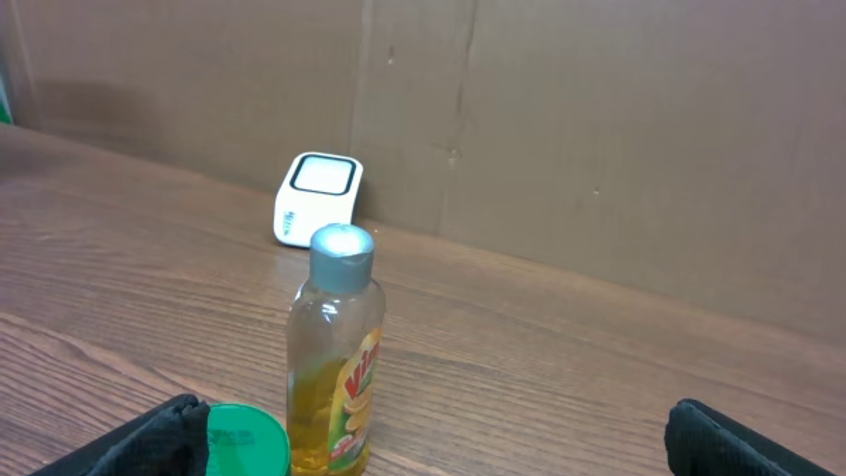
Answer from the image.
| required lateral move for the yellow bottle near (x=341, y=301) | left |
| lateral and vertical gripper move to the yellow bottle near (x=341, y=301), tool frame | 5.2 cm to the left; 4.3 cm down |
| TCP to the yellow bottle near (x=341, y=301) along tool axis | 12.1 cm |
